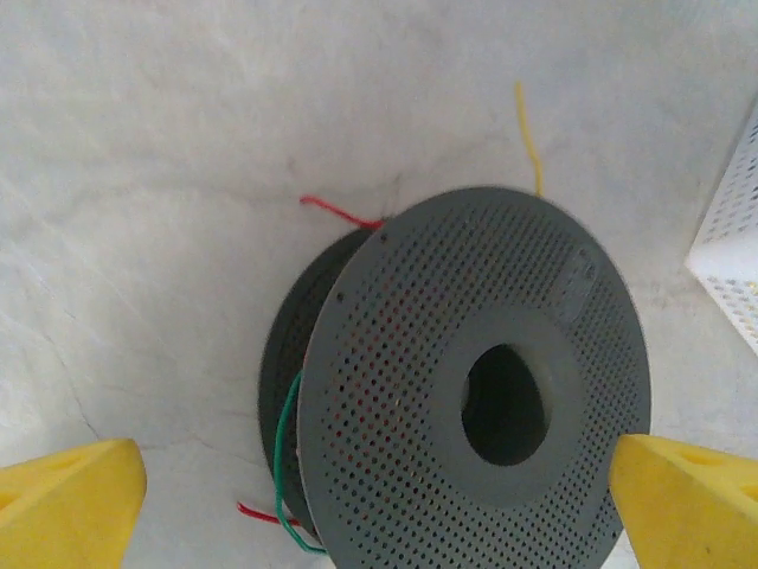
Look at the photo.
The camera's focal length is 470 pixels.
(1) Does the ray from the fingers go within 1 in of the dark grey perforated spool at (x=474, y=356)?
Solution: No.
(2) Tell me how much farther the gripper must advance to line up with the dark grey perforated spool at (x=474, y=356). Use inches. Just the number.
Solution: 3.9
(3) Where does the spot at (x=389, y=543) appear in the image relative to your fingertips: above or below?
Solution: Below.
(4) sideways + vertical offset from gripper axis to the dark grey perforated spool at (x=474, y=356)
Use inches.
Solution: right: 1.7, down: 1.7
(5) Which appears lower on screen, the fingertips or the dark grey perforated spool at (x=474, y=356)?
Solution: The fingertips.
